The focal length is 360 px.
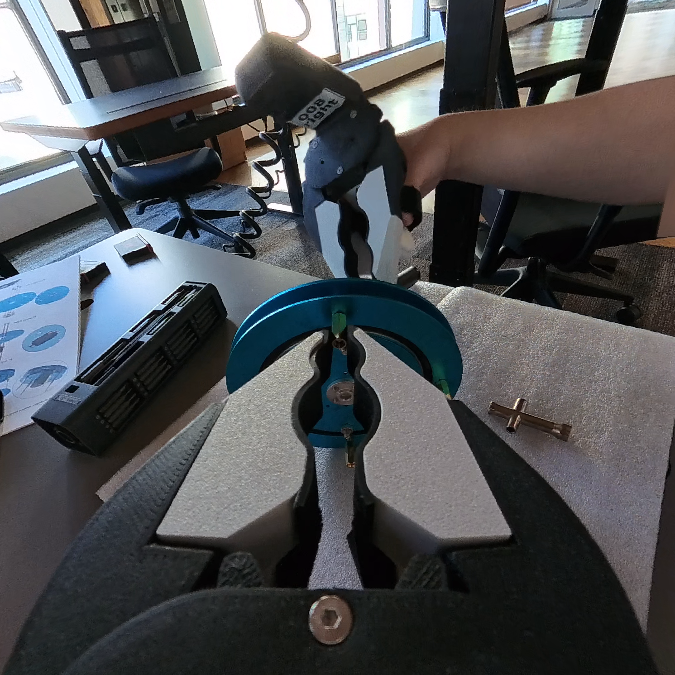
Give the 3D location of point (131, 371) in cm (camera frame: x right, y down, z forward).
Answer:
(-15.4, 2.8, 27.4)

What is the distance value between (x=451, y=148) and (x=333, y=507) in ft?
1.03

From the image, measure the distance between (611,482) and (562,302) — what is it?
4.631 ft

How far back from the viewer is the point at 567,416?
0.730 feet

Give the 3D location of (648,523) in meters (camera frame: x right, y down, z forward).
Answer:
(0.154, 0.092, 0.170)

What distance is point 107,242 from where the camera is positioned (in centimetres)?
57.1

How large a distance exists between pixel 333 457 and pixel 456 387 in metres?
0.09

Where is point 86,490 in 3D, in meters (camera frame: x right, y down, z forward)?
(-0.167, 0.103, 0.237)

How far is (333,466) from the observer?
22.0 centimetres

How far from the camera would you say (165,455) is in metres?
0.08

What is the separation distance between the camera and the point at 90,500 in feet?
0.76

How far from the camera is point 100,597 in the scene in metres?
0.05

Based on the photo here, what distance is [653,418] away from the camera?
0.698 ft

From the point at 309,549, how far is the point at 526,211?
109.7cm

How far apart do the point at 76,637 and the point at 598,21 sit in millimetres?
1699

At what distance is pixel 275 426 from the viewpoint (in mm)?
87

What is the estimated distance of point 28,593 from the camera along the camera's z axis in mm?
192

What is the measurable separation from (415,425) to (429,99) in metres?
5.12
